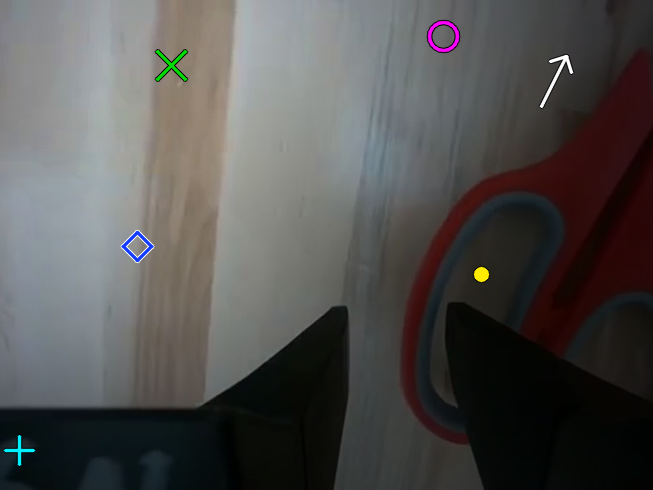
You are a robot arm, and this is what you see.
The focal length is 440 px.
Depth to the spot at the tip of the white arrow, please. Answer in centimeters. 9.6 cm.
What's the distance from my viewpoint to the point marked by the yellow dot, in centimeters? 10.8 cm.
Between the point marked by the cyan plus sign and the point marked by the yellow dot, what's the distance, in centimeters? 9.6 cm.
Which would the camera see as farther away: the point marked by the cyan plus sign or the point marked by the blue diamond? The point marked by the blue diamond.
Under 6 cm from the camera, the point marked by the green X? No.
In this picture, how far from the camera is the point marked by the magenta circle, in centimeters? 10.5 cm.
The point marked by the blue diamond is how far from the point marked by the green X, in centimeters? 5.8 cm.
